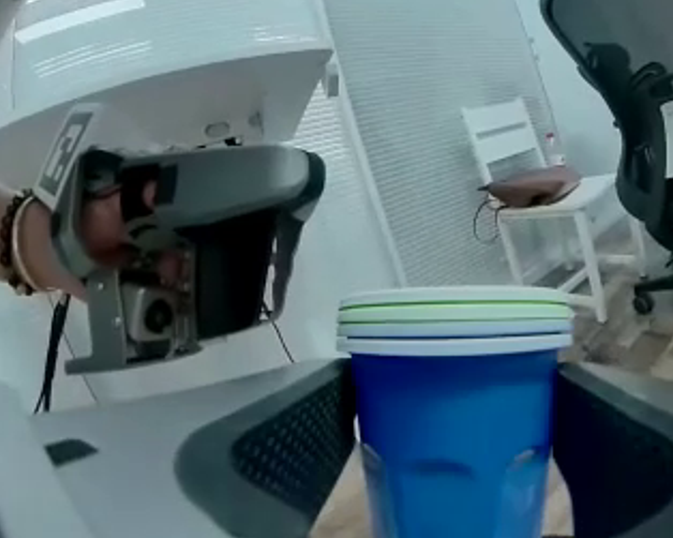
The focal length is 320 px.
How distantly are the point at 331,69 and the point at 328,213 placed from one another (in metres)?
0.66

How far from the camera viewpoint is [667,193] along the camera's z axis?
0.40 meters

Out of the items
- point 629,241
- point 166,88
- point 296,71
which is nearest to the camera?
point 166,88

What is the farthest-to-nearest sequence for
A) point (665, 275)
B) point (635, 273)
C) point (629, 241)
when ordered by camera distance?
point (629, 241)
point (635, 273)
point (665, 275)

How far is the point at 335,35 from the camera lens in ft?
3.29

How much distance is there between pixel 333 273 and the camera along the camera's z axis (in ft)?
3.67

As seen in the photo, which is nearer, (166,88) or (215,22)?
(166,88)

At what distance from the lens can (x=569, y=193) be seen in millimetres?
841

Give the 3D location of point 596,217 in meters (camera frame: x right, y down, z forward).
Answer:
(1.449, -0.246, 1.407)

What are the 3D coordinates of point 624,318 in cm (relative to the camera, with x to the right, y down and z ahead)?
(88.0, 20.6, 76.2)

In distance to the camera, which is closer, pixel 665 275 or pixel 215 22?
pixel 665 275

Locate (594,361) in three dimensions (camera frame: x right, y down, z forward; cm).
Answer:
(67.5, 29.4, 70.0)

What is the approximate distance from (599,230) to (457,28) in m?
1.37

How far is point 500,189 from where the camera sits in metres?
0.93

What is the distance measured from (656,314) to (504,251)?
0.68 metres

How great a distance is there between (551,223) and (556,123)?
549mm

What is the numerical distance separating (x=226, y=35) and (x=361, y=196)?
716mm

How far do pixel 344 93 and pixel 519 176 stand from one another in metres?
0.68

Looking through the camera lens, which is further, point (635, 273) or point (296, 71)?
point (635, 273)

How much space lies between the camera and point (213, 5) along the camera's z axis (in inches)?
36.05

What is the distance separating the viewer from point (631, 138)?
487mm

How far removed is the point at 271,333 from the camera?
109.1 centimetres

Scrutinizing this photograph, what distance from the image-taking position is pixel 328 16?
984 millimetres
